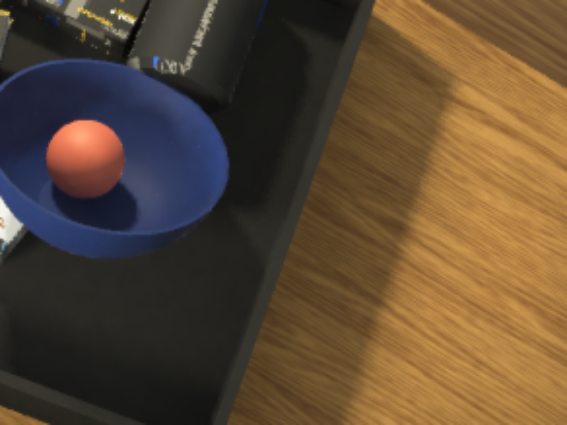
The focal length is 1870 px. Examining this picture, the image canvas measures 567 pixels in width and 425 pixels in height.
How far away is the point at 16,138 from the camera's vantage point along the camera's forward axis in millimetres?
1350

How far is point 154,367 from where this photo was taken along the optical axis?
1372 mm

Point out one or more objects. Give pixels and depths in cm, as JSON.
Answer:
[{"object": "jar", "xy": [202, 20], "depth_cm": 137.1}]

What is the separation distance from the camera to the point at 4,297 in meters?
1.371

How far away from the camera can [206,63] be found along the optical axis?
1.365 meters

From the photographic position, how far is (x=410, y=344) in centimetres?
141.0

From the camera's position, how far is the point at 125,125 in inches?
54.69

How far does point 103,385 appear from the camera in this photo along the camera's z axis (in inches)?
53.64

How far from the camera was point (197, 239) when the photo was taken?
55.37 inches
